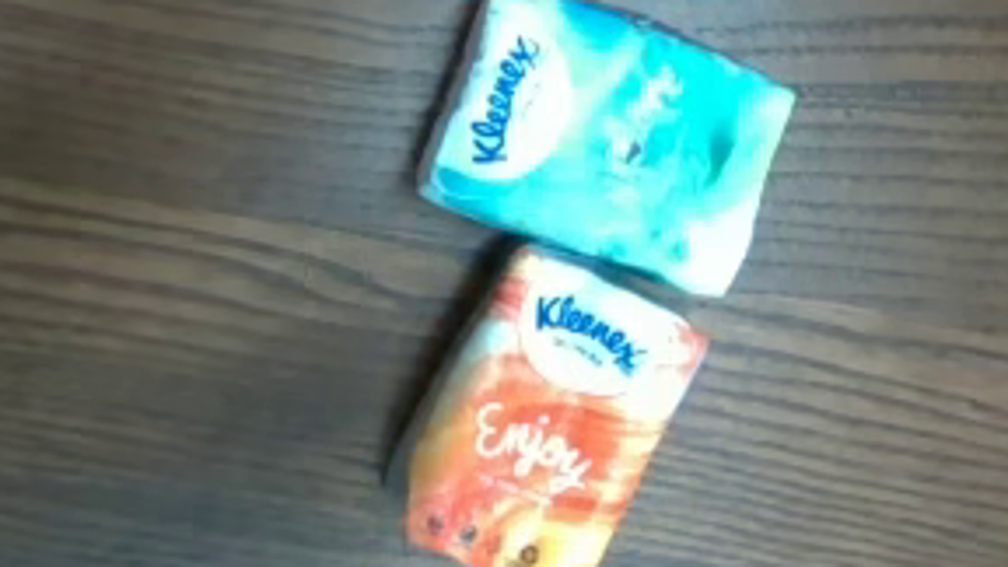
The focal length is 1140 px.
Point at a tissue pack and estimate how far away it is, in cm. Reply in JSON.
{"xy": [610, 131], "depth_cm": 25.7}
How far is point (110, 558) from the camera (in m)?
0.280
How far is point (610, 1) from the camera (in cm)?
28.2
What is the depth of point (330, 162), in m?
0.277
